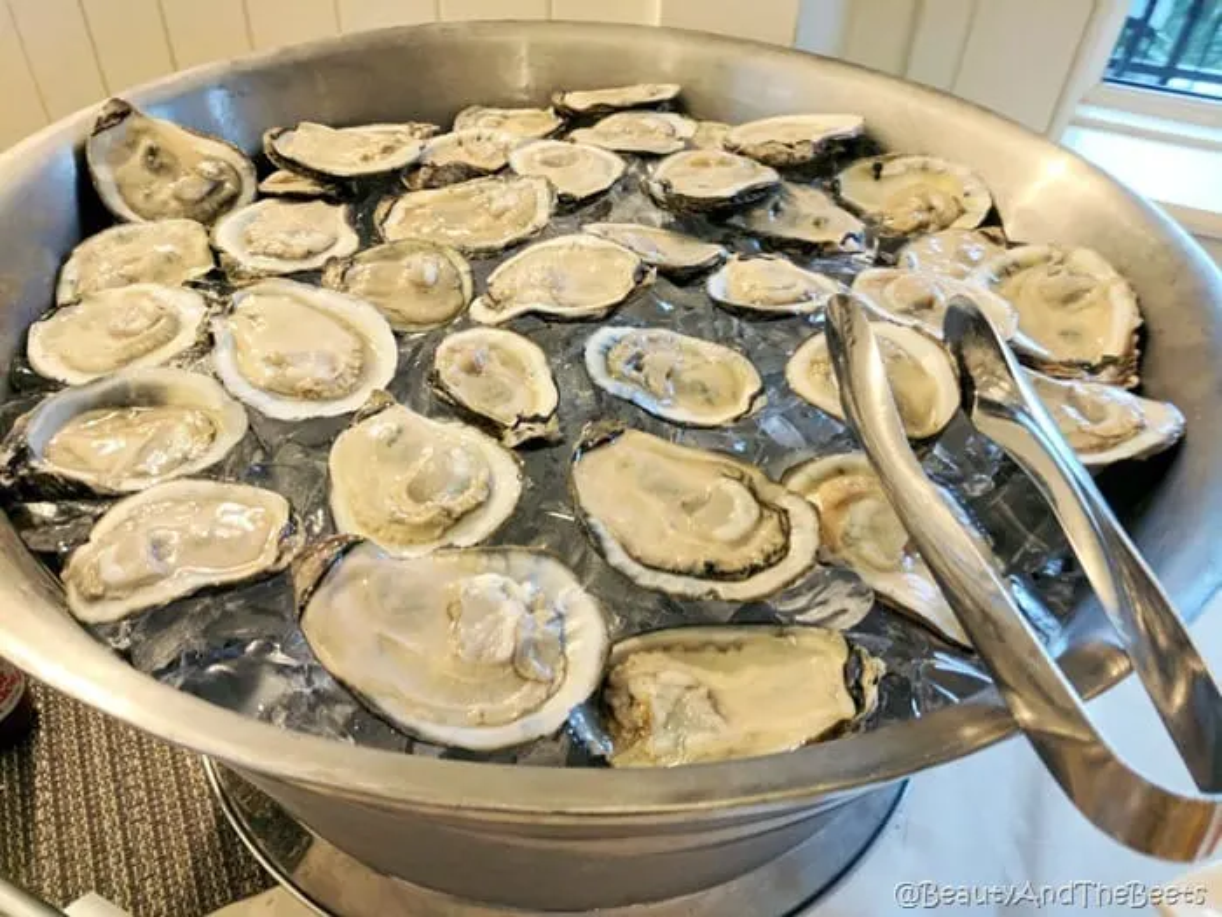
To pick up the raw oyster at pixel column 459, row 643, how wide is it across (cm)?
5.4 cm
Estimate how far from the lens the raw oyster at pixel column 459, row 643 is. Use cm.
44.0 cm
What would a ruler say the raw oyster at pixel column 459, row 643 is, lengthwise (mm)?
85 mm
